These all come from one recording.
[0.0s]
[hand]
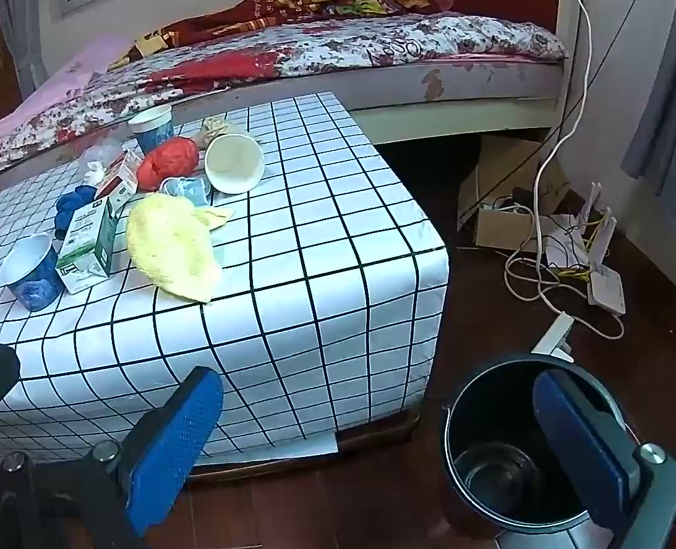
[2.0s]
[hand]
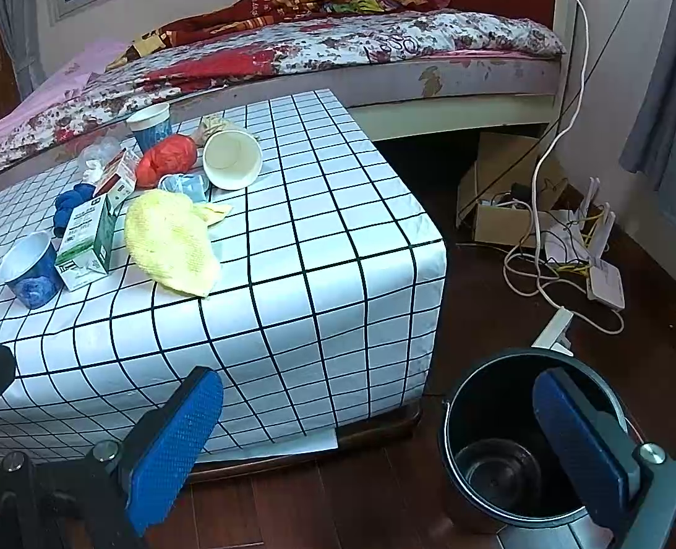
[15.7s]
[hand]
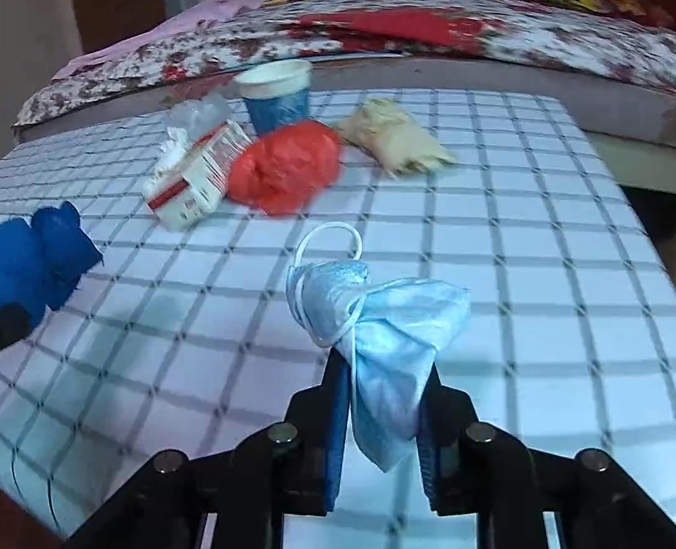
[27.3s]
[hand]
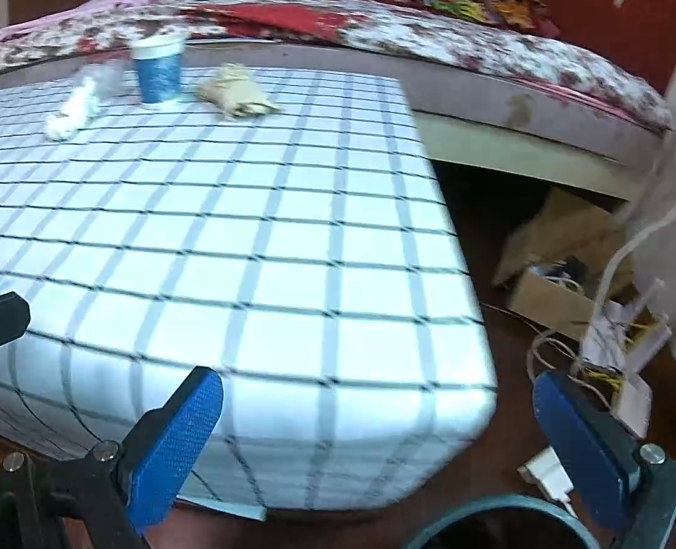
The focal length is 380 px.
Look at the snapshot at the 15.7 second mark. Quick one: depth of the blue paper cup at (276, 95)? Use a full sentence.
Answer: In camera coordinates, the blue paper cup at (276, 95) has a depth of 0.300 metres.
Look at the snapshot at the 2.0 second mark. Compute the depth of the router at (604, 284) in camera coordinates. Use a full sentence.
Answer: The camera sees the router at (604, 284) at a depth of 0.759 metres.
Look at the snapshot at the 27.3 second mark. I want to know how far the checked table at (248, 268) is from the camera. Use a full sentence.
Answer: The scene depth at the checked table at (248, 268) is 0.210 metres.
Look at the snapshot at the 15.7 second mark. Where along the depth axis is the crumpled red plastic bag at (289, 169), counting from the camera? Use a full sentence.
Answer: The crumpled red plastic bag at (289, 169) appears at a camera distance of 0.260 metres.
